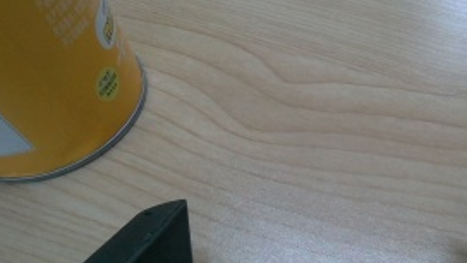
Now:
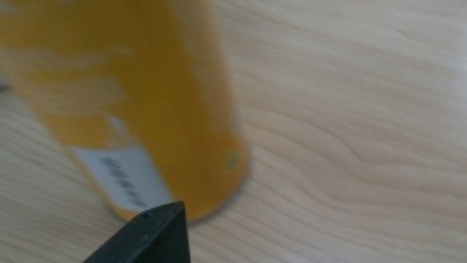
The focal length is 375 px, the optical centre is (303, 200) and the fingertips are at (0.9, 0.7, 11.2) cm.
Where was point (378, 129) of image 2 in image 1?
[305, 43]
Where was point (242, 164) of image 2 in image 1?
[134, 92]
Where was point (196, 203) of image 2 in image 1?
[69, 144]
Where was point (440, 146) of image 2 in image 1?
[380, 61]
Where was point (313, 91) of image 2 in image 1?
[225, 2]
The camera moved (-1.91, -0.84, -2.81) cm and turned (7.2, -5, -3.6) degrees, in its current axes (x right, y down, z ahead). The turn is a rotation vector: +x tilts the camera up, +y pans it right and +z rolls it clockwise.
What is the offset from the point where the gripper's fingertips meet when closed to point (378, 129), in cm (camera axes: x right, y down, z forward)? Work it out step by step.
Match in image 1: (305, 43)
Lens distortion: small
With the camera's turn undone = (305, 43) rotated by (-7.2, 5, 3.6) degrees = (345, 97)
Disparity in x = 345 - 378 = -33 px
Pixels from centre = 345 - 303 = 42 px
Depth = (focal length · move right - pixels from centre · move ahead) / disparity = (375 · (-1.91) - 42 · (-2.81)) / (-33) = (-716.25 - (-118.02)) / (-33) = -598.23 / (-33) = 18.1 cm
Right of the camera = (x - centre x) · depth / focal length = (378 - 303) · 18.1 / 375 = 3.6 cm
Down from the camera = (y - centre y) · depth / focal length = (129 - 200) · 18.1 / 375 = -3.4 cm
Offset = (right, down, depth) - fingertips = (3.6, -3.4, 18.1) - (0.9, 0.7, 11.2) = (2.7, -4.1, 6.9) cm
Between the fingers? no
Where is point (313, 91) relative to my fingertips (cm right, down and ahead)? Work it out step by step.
Match in image 1: (225, 2)
Lens distortion: small
With the camera's turn undone = (225, 2) rotated by (-7.2, 5, 3.6) degrees = (272, 58)
Disparity in x = 272 - 313 = -41 px
Pixels from centre = 272 - 303 = -31 px
Depth = (focal length · move right - pixels from centre · move ahead) / disparity = (375 · (-1.91) - (-31) · (-2.81)) / (-41) = (-716.25 - 87.11) / (-41) = -803.36 / (-41) = 19.6 cm
Right of the camera = (x - centre x) · depth / focal length = (313 - 303) · 19.6 / 375 = 0.5 cm
Down from the camera = (y - centre y) · depth / focal length = (91 - 200) · 19.6 / 375 = -5.7 cm
Offset = (right, down, depth) - fingertips = (0.5, -5.7, 19.6) - (0.9, 0.7, 11.2) = (-0.4, -6.4, 8.4) cm
Between the fingers? no
